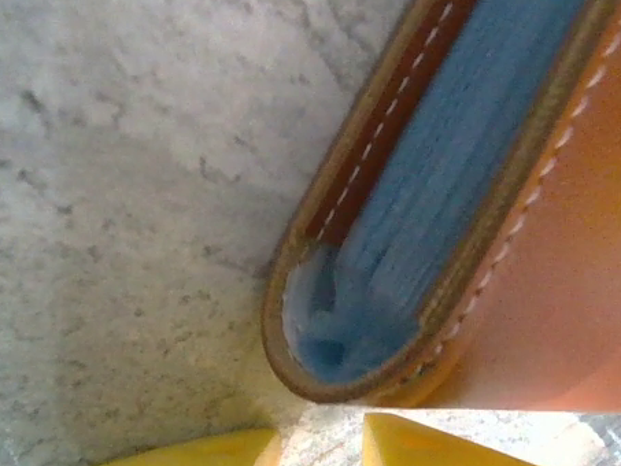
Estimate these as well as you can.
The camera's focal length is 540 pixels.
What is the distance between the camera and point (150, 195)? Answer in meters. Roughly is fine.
Maybe 0.06 meters.
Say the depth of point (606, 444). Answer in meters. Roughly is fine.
The depth is 0.20 meters.
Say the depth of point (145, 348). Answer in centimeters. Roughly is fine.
It's 7 centimeters away.
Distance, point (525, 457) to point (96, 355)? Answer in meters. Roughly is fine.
Somewhere around 0.14 meters.
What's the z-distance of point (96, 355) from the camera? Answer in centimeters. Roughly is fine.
Point (96, 355) sits about 6 centimeters away.
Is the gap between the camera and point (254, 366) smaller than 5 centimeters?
no
